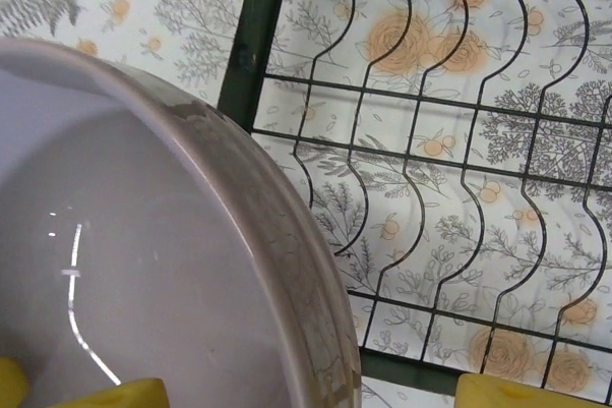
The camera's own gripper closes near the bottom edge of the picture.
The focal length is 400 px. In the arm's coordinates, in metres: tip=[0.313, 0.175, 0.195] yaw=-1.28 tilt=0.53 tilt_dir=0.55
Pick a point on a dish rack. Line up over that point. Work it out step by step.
Dish rack: pixel (594, 183)
Going straight down, the gripper lands at: (347, 315)
Gap right in the image ≈ 0.160 m
Gap up in the image ≈ 0.084 m
Image right, in the arm's axes = (cos(yaw), sin(yaw)) = (cos(-1.28), sin(-1.28)) = (0.287, -0.958)
Image up, in the arm's axes = (-sin(yaw), cos(yaw)) = (0.958, 0.287)
Move = gap right * image right + gap up * image up = 0.160 * (0.287, -0.958) + 0.084 * (0.958, 0.287) = (0.126, -0.129) m
Target = tip + move = (0.313, 0.175) + (0.126, -0.129) = (0.439, 0.046) m
Distance to move = sqrt(0.126^2 + (-0.129)^2) = 0.180 m
Lined up already (within 0.02 m)? 0.180 >= 0.02, so no
